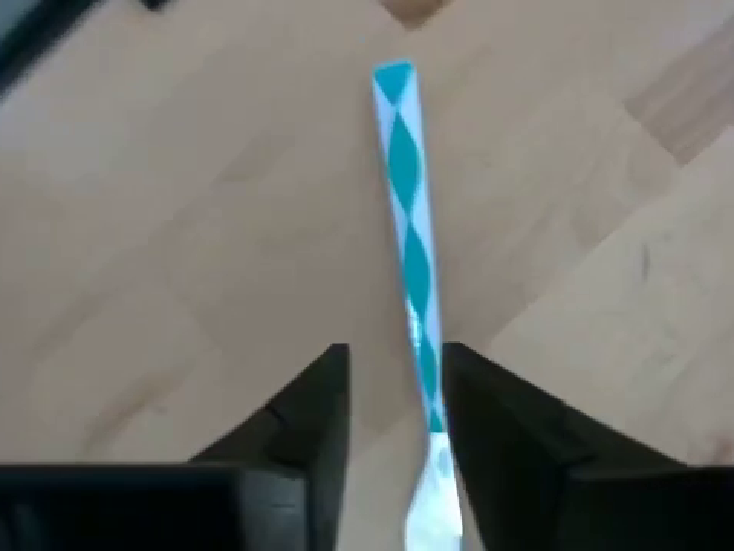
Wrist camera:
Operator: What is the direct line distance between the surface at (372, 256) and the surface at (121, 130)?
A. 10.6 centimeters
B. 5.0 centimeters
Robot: A
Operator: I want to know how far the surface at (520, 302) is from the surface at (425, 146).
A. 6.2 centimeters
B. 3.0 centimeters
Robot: A
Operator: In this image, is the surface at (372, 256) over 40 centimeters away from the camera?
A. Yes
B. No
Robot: B
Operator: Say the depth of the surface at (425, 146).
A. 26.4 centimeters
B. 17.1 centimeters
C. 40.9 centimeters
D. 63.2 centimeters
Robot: B
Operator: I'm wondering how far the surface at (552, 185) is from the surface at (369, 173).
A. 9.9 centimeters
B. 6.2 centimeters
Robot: B
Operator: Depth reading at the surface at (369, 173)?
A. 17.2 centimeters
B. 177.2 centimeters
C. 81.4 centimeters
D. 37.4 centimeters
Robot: A
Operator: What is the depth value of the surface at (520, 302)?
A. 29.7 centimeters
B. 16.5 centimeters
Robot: B
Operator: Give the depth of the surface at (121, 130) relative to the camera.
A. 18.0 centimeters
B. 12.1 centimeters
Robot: A
